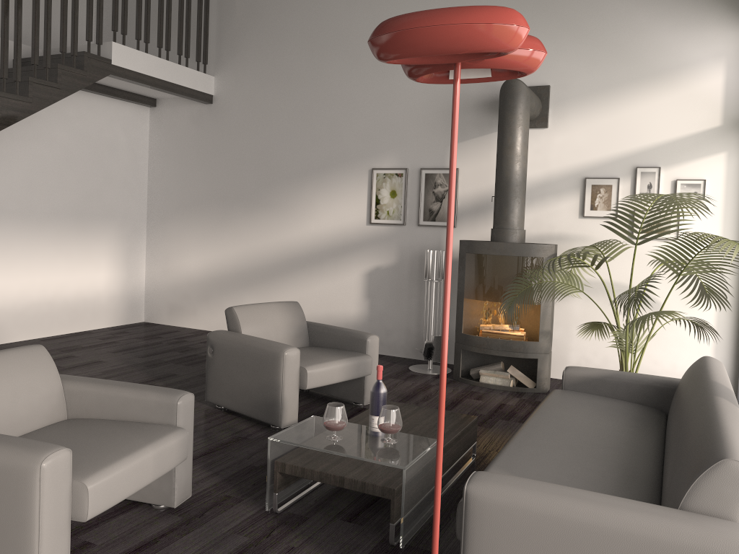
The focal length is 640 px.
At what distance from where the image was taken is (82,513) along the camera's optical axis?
2218mm

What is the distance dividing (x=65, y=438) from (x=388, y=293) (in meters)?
4.24

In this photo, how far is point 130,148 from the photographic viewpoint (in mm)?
7722

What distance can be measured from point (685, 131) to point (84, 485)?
5143 mm

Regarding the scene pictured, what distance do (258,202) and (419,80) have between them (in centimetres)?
584

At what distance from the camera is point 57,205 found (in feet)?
22.5

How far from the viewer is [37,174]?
21.7 feet

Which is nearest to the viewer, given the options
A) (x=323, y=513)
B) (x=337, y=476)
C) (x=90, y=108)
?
(x=337, y=476)

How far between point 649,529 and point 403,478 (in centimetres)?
106

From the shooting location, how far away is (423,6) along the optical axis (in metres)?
6.35

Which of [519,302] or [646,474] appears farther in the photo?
[519,302]

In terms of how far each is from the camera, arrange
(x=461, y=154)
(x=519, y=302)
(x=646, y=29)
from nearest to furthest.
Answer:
(x=519, y=302) < (x=646, y=29) < (x=461, y=154)

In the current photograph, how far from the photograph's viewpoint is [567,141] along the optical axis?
19.0 ft

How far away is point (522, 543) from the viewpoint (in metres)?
1.94

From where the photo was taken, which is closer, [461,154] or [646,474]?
[646,474]

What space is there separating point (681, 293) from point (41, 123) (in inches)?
250

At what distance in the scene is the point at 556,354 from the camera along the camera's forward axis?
19.2ft

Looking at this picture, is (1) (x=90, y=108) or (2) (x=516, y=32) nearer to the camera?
(2) (x=516, y=32)

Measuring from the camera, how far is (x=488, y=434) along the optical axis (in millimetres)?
4178

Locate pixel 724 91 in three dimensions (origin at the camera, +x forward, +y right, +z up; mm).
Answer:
(5235, 2904, 1313)

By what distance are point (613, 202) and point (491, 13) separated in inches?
186

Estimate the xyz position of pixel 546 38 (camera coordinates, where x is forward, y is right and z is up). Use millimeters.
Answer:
(5840, 1618, 1952)

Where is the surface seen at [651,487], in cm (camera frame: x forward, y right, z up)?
(243, 107, -89)
